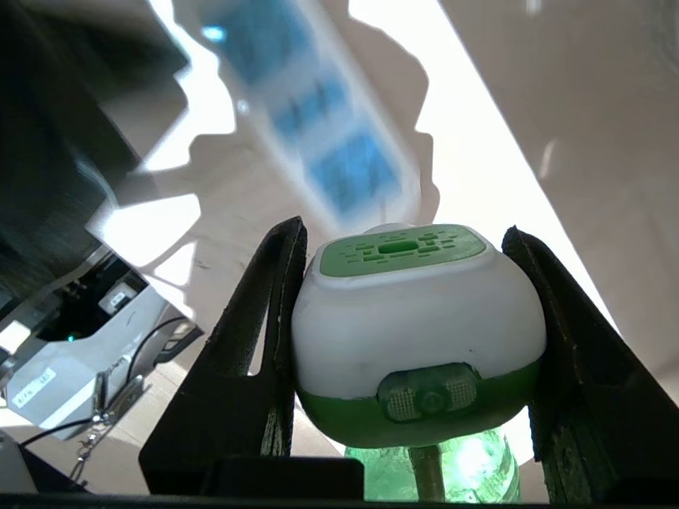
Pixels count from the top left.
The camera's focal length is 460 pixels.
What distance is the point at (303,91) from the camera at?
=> 207 millimeters
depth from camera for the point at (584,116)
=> 224 millimeters
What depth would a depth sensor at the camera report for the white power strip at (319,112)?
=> 212 millimeters
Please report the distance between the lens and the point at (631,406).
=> 64 millimeters
